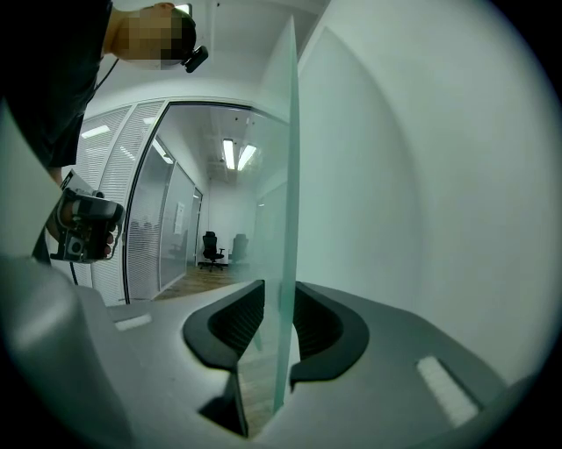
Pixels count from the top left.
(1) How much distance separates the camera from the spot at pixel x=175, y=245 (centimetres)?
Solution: About 209.5 centimetres.
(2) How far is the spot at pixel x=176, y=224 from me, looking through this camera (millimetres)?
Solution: About 2103 millimetres.
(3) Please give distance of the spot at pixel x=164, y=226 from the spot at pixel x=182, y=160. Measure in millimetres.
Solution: About 1222 millimetres.
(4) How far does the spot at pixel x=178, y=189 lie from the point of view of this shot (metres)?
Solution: About 2.058 metres.
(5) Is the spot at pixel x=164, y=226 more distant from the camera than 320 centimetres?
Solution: No.
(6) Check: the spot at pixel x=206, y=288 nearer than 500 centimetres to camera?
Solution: Yes.
